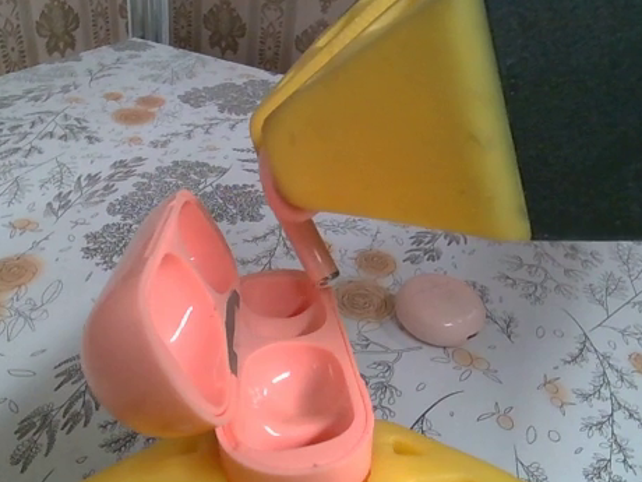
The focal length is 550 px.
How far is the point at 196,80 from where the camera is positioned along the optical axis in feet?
1.982

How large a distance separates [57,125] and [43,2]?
0.243 meters

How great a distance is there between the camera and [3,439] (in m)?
0.215

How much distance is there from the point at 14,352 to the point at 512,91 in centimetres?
26.2

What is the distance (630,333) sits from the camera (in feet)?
1.094

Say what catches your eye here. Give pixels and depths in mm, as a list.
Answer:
- round pale-pink disc [438,306]: 300 mm
- lid [163,336]: 61 mm
- coral case [290,391]: 81 mm

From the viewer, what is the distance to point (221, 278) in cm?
9.9

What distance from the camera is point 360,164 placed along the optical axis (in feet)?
0.263

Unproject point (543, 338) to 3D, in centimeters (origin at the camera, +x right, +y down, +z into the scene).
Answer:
(12.7, 5.6, 31.8)

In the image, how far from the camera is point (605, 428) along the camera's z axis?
0.269 meters

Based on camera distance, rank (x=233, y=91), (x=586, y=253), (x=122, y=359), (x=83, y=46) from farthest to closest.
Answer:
(x=83, y=46), (x=233, y=91), (x=586, y=253), (x=122, y=359)

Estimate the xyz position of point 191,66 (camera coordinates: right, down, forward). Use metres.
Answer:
(-0.154, -0.208, 0.644)

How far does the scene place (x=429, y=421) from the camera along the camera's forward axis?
257mm

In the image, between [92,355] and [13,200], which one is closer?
[92,355]

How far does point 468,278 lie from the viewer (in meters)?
0.357

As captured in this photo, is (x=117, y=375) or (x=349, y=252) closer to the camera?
(x=117, y=375)

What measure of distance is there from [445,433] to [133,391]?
8.69 inches

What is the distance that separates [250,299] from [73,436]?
0.163 m
